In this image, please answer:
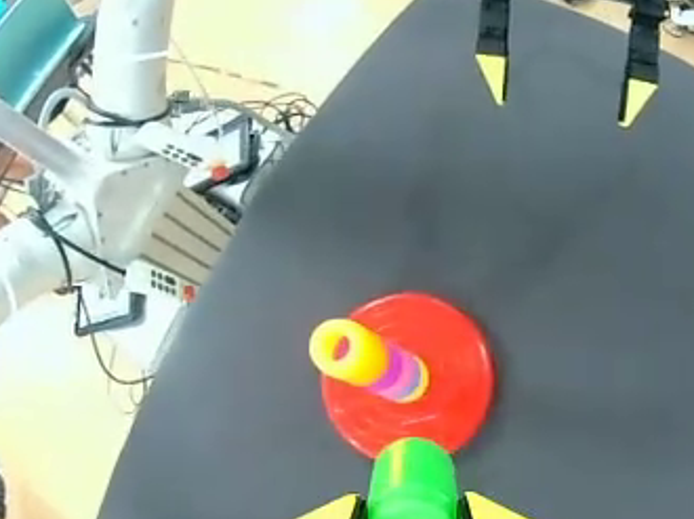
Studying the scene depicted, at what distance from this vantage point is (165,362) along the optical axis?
0.53 m

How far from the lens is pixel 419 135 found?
52.2 cm

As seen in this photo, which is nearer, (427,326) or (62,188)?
(427,326)

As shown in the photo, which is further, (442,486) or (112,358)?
(112,358)

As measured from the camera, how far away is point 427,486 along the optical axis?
11.1 cm

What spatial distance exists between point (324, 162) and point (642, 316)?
1.333 feet

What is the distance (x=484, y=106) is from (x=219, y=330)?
1.375 feet

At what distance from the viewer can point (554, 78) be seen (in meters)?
0.50

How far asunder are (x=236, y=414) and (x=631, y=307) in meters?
0.45

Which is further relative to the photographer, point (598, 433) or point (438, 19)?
point (438, 19)

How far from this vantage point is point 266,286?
0.52 metres

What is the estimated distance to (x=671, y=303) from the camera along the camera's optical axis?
14.84 inches

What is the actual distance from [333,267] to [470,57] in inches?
13.19

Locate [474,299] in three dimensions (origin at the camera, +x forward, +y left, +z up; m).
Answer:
(0.442, -0.130, -0.040)

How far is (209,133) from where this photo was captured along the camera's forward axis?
1.14 meters

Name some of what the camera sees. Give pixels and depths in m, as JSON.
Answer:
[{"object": "green cylinder", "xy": [411, 507], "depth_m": 0.105}]

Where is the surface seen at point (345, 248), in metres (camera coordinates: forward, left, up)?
(0.501, 0.001, 0.012)

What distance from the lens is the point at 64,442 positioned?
150.5 centimetres
